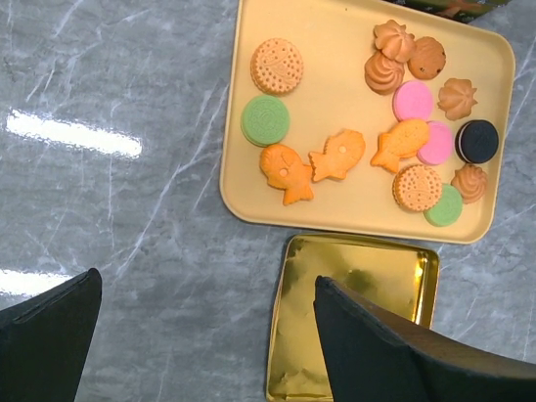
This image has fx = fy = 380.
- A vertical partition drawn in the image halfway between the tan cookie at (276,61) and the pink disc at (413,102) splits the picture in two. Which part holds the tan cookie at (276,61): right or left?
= left
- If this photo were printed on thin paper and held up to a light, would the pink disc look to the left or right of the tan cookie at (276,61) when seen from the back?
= left
